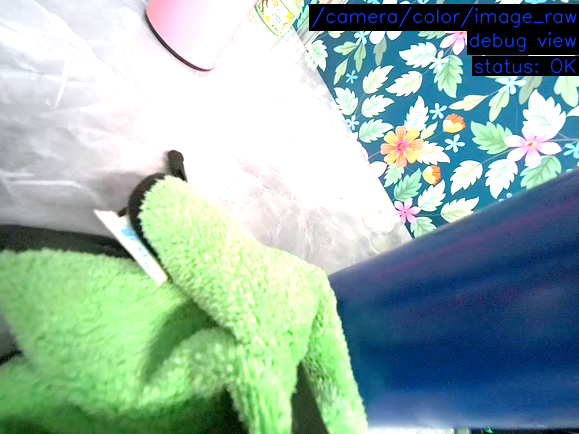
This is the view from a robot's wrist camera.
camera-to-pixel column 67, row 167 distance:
4.1in
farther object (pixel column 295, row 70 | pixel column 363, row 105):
pixel column 363, row 105
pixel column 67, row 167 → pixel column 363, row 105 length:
24.3in
